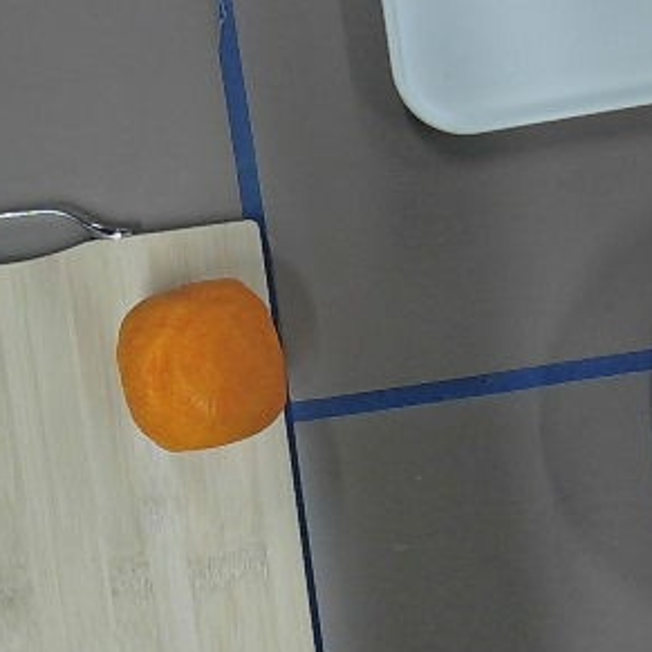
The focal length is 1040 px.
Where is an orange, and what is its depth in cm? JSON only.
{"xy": [200, 348], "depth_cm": 41.6}
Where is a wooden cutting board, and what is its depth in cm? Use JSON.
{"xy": [5, 550], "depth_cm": 49.7}
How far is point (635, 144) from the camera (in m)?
0.486
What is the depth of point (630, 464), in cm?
50.3
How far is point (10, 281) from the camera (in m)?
0.484
